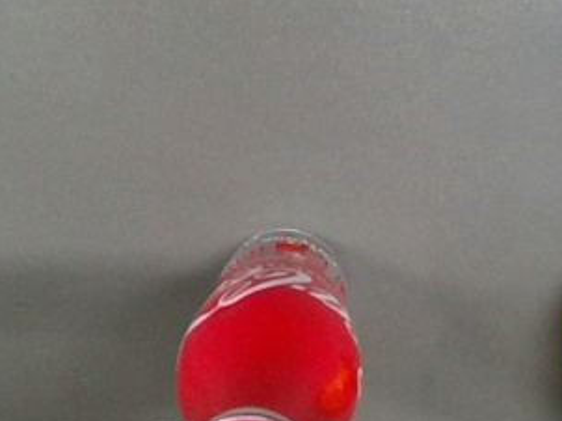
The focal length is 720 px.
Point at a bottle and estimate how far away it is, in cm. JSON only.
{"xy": [270, 351], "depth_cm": 16.5}
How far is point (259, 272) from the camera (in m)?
0.20
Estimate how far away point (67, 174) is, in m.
0.30
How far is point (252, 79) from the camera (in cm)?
29.5
